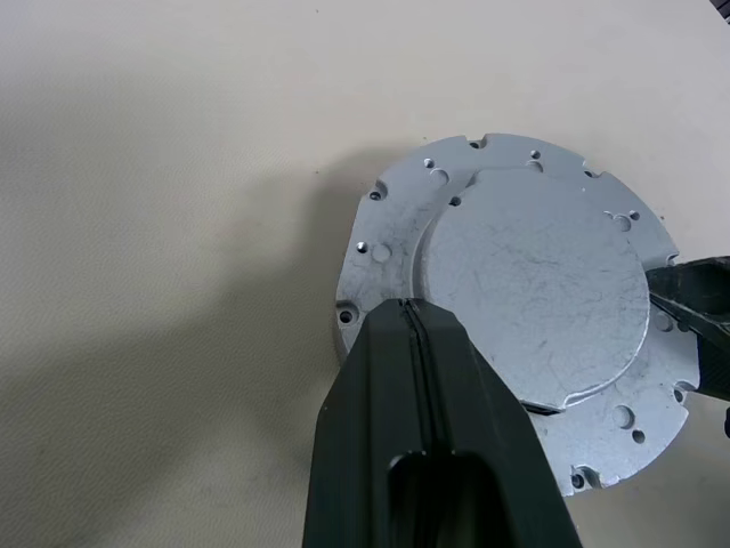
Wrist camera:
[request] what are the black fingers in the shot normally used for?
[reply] they're used for gripping and picking things up.
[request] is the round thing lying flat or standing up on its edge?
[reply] it's lying flat on the surface.
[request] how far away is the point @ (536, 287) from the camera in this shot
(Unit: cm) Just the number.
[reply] 10.3
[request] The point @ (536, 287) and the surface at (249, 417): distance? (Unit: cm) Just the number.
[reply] 7.6
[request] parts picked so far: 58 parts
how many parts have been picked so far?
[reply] 58 parts have been picked so far.
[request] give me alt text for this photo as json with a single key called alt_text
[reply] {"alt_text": "black gripper fingers beside a round silver-grey part with holes around its rim, on a beige surface"}
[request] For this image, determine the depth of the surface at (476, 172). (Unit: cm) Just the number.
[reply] 12.2
